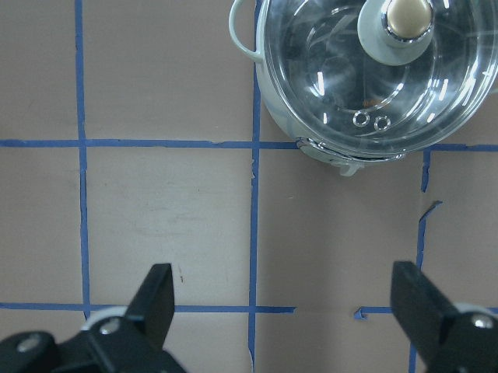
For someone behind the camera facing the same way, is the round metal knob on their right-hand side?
yes
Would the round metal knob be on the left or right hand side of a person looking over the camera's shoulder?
right
